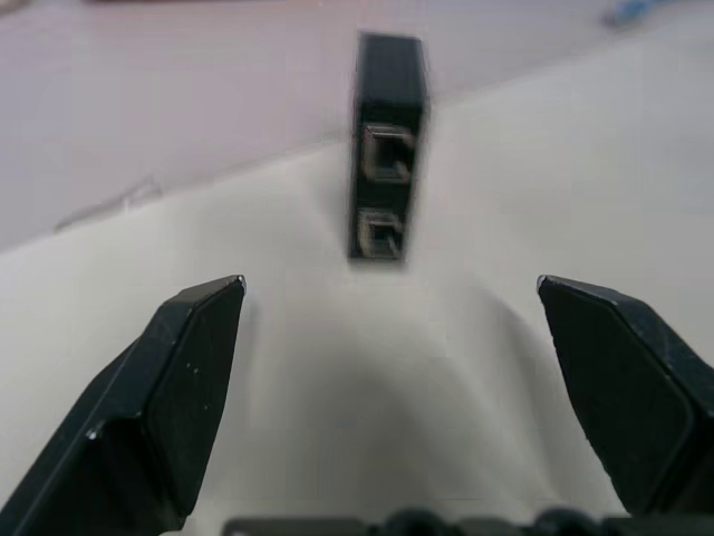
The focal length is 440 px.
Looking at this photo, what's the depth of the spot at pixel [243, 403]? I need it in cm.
10.1 cm.
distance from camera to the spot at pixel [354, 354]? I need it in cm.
11.2 cm.
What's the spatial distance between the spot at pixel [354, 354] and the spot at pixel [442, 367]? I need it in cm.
2.2 cm.
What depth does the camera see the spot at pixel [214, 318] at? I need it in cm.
8.1 cm.
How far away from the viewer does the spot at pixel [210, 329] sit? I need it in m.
0.079 m.
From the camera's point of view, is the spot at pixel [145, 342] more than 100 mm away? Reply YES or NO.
NO.
